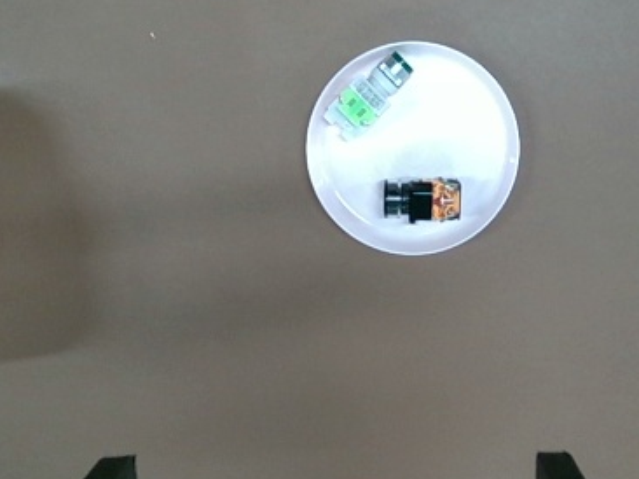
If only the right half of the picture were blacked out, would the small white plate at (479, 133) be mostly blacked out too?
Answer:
Yes
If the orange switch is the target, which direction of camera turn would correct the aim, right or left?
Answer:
Right
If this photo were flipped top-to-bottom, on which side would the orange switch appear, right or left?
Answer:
Right
